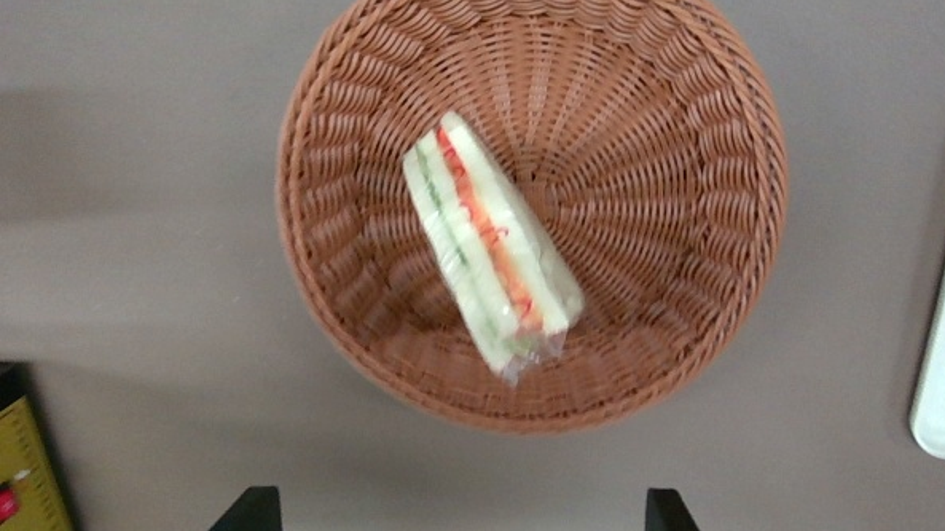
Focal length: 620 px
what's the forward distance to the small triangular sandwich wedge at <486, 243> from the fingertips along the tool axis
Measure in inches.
6.9 in.
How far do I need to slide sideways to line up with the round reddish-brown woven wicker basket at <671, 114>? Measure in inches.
4.3 in right.
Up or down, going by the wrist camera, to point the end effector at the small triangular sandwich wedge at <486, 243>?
Up.
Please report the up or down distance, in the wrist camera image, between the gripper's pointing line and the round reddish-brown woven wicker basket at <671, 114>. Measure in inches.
5.0 in up.
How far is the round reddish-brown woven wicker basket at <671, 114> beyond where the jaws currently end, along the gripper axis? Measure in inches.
9.3 in.
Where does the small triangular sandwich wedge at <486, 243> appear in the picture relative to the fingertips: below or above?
Above.
